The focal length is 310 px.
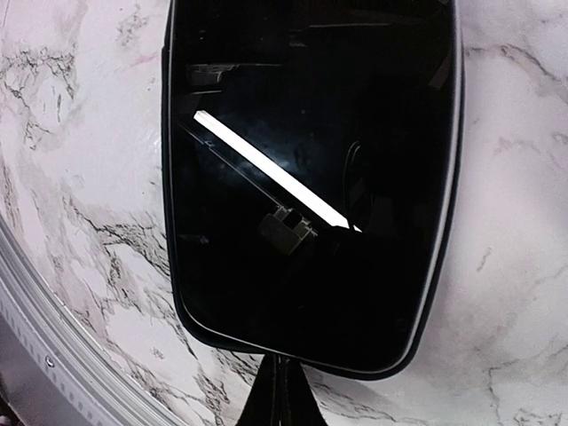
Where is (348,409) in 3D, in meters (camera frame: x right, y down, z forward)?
(0.026, 0.073, 0.095)

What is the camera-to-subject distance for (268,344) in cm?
8.8

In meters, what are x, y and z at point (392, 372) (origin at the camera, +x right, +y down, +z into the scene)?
(0.037, 0.052, 0.084)

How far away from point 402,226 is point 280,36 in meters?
0.057

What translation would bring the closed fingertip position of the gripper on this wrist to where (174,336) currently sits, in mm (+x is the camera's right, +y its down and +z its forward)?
(-43, -1, 19)

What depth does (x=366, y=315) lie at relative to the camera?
0.079 m

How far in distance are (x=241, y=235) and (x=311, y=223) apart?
0.78 inches

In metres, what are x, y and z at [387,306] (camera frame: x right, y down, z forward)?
(0.030, 0.026, 0.077)

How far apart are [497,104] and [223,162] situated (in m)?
0.076

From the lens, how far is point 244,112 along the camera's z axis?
3.02 inches

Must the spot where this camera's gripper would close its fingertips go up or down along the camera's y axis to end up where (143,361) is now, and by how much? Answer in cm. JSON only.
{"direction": "down", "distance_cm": 2.0}

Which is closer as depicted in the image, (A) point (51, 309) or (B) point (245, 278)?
(B) point (245, 278)

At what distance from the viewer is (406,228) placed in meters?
0.072

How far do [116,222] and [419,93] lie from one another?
11.2cm

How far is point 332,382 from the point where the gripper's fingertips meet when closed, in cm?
2.0

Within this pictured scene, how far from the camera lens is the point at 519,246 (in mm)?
67

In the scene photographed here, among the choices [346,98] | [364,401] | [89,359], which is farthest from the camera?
[89,359]

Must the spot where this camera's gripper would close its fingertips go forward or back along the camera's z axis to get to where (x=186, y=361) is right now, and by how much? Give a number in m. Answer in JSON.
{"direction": "forward", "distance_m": 0.020}

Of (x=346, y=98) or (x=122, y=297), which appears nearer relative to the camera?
(x=346, y=98)

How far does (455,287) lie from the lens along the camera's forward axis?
0.247 feet

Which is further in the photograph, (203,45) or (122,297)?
(122,297)

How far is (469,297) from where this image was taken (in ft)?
0.244

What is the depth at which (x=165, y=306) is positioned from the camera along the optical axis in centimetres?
11.0

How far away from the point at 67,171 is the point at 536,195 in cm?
17.3

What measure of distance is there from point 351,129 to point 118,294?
11.4 cm

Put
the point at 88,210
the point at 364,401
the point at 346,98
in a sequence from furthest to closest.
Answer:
the point at 88,210 > the point at 364,401 > the point at 346,98

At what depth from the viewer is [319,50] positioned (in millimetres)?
68
